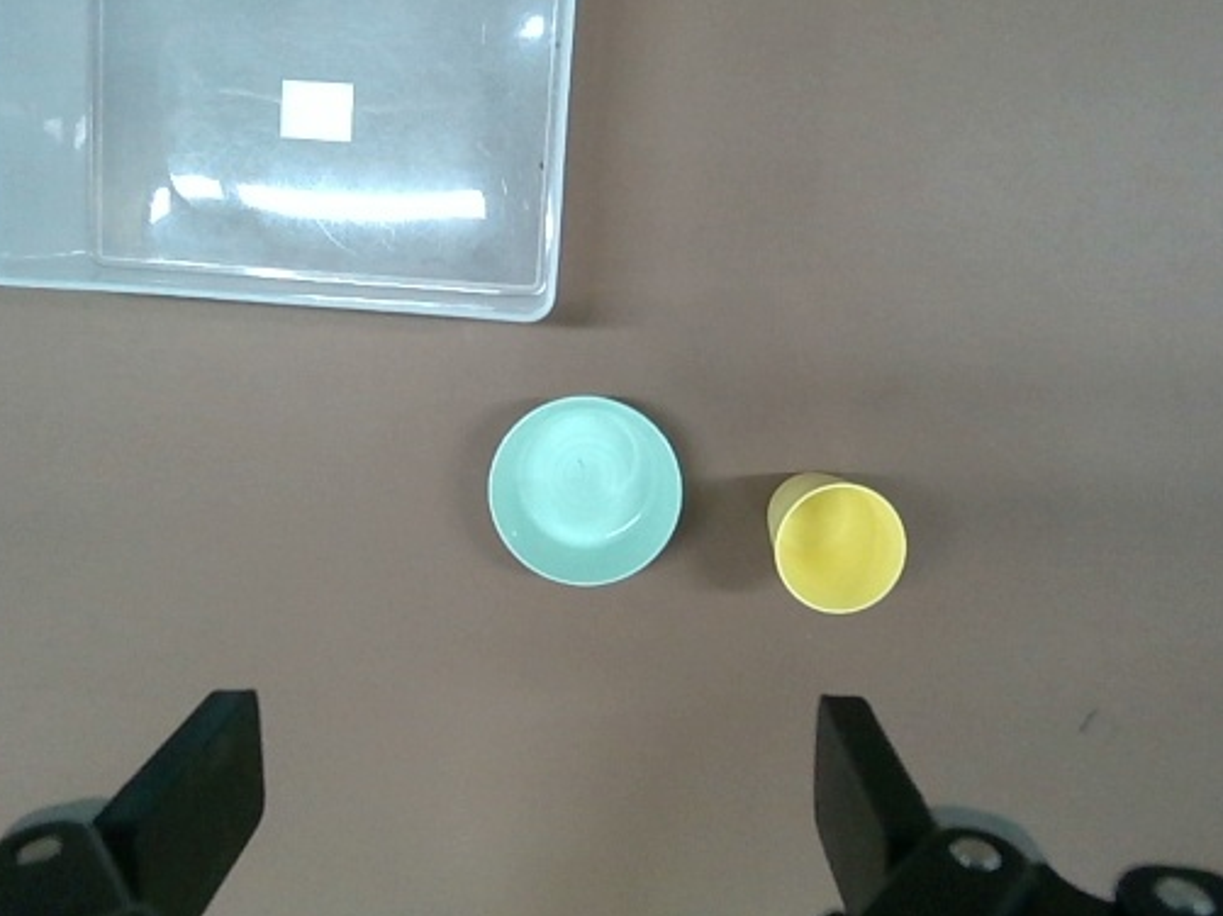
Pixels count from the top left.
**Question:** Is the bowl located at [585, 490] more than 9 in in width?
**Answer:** No.

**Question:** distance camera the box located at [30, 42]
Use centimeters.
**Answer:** 53.8

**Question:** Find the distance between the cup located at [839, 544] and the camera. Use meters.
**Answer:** 0.573

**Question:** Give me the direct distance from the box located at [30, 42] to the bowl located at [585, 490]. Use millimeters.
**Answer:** 423

